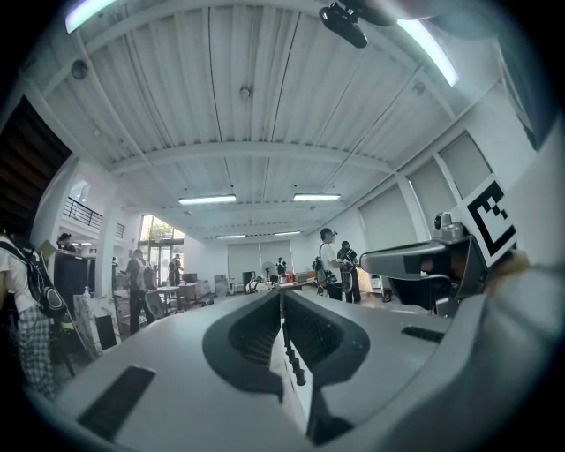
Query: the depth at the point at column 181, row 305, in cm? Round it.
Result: roughly 313 centimetres
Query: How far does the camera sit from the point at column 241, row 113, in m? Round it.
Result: roughly 1.32 metres
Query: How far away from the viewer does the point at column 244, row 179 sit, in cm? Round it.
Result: roughly 262 centimetres
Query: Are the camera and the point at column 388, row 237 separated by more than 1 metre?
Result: yep
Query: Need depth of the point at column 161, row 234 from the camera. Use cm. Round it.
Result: roughly 398 centimetres
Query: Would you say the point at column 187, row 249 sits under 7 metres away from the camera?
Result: yep
